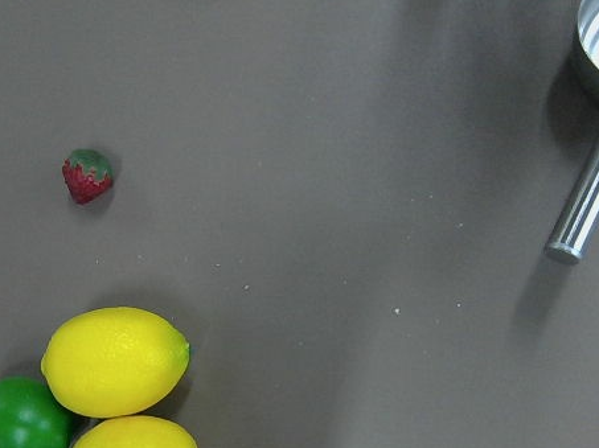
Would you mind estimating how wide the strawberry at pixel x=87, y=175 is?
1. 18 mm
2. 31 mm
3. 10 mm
2
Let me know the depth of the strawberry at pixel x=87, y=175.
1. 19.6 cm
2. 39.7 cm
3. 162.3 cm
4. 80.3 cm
2
